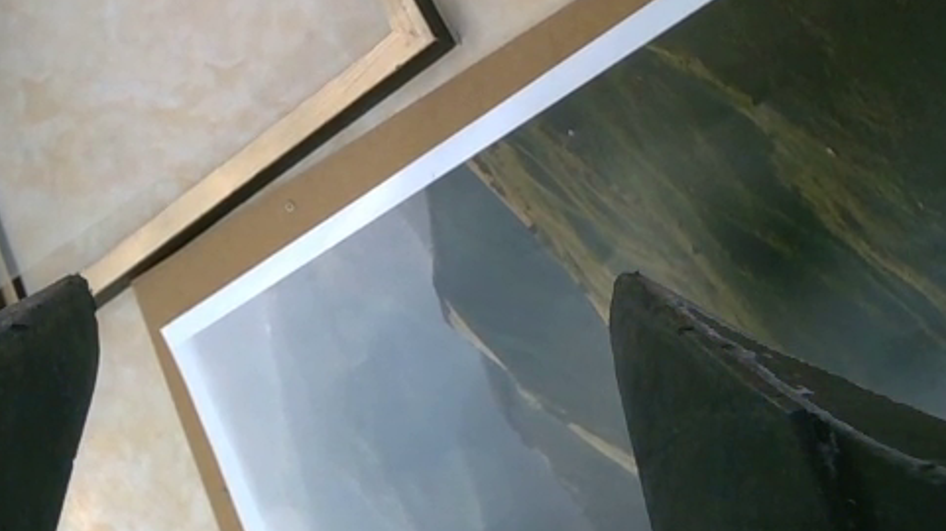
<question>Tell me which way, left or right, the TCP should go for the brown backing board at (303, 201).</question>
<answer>left</answer>
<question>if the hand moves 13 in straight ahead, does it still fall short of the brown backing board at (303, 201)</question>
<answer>no</answer>
